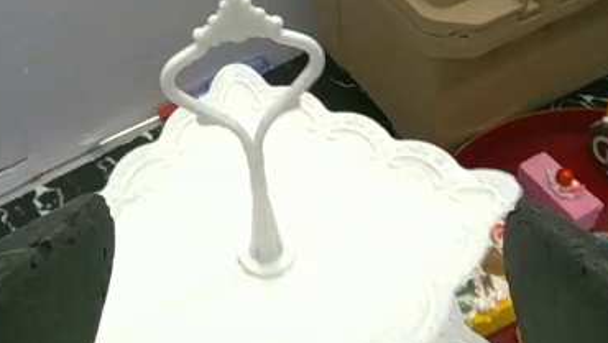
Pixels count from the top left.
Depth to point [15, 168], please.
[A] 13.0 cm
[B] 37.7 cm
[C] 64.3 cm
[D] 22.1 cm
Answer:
[C]
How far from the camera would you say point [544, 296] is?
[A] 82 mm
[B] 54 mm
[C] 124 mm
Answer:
[C]
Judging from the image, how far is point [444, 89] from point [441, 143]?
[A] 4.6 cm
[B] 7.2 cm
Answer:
[B]
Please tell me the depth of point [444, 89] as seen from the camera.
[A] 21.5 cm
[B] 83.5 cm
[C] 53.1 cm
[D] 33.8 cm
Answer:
[C]
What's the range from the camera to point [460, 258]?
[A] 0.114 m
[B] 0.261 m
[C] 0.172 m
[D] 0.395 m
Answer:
[B]
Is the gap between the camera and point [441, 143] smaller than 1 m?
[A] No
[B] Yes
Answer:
[B]
